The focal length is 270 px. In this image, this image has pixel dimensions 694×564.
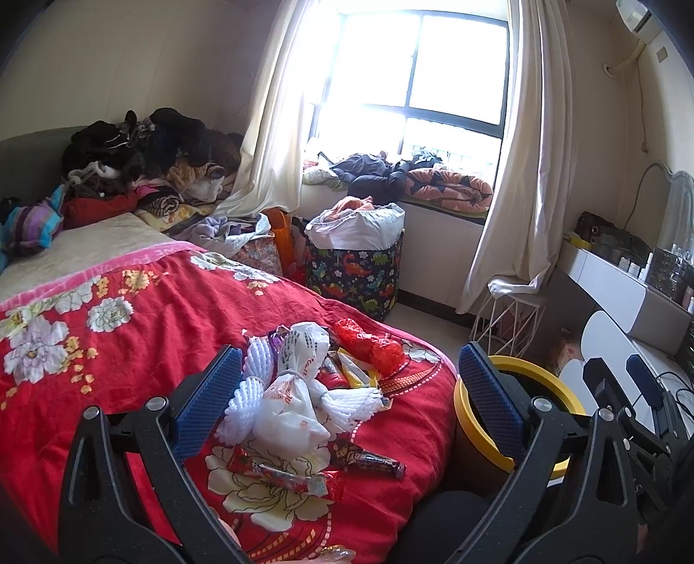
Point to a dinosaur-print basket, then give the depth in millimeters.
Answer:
(355, 269), 1307 millimeters

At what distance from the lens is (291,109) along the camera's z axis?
159.5 cm

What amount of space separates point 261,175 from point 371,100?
1.348 m

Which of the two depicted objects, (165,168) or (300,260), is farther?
(300,260)

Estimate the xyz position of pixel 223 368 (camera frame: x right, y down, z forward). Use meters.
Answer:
(-0.048, 0.036, 0.092)

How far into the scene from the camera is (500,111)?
165.0cm

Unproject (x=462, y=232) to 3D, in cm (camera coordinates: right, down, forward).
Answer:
(67.9, -25.7, 145.1)

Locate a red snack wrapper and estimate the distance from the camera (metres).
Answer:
(276, 472), 0.181 metres

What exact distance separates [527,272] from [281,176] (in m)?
1.668

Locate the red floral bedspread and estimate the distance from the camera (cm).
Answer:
[130, 329], 33.2 cm

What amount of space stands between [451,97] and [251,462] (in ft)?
8.388

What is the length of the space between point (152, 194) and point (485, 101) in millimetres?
2599

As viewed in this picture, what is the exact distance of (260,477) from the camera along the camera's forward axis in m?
0.184

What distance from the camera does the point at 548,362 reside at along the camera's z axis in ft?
3.404

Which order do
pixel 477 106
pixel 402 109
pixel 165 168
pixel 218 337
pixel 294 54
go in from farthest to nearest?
1. pixel 402 109
2. pixel 477 106
3. pixel 294 54
4. pixel 165 168
5. pixel 218 337

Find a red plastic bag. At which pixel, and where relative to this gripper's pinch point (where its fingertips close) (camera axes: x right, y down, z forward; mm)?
(373, 347), offset (38, 64, 231)

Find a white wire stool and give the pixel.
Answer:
(507, 321)

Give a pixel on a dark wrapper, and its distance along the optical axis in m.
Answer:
(373,462), 0.225 m

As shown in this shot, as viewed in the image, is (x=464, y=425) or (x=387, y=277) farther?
(x=387, y=277)

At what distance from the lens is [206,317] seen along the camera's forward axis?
423 millimetres

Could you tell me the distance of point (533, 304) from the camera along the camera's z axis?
105.5 cm

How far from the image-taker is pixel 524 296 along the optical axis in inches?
42.68

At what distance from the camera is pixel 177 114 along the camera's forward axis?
1.297 metres
